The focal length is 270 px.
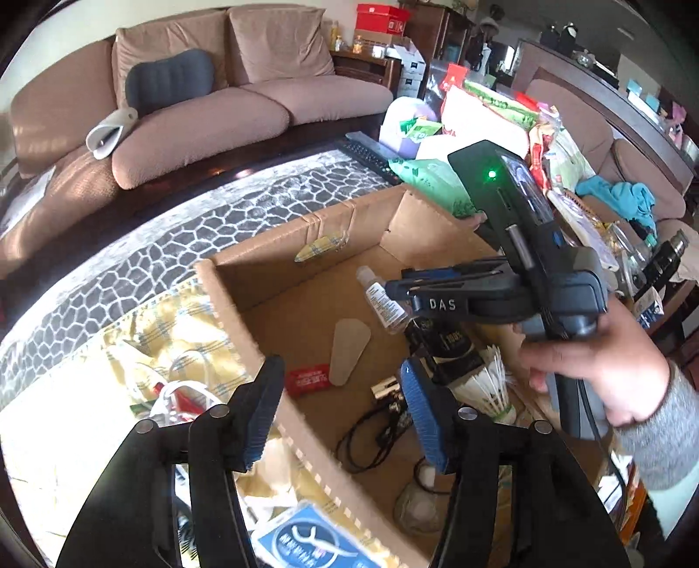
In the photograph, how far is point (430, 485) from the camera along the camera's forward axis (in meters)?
0.172

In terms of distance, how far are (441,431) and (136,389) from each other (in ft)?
0.886

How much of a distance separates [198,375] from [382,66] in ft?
5.032

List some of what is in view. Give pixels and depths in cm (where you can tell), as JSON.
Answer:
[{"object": "tangled black cable", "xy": [375, 432]}, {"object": "tabletop", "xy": [130, 271], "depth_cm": 28.3}]

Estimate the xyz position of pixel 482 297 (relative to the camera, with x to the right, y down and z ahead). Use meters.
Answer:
(0.075, 0.004, 0.130)

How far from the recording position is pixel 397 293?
23.5 centimetres

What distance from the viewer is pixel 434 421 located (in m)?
0.078

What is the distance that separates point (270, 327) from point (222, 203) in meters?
0.241

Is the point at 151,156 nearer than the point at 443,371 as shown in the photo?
No

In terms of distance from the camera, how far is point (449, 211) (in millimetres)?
315

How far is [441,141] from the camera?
40.2 centimetres

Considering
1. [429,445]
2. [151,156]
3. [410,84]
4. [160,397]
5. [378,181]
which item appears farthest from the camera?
[410,84]

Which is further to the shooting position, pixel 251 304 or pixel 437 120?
pixel 437 120

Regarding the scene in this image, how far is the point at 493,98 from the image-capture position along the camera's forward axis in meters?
0.385

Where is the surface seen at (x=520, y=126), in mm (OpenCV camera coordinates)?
(308, -284, 324)

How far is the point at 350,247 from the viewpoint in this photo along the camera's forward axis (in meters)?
0.307

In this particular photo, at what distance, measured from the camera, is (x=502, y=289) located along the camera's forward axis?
119 mm

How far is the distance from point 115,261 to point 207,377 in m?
0.249
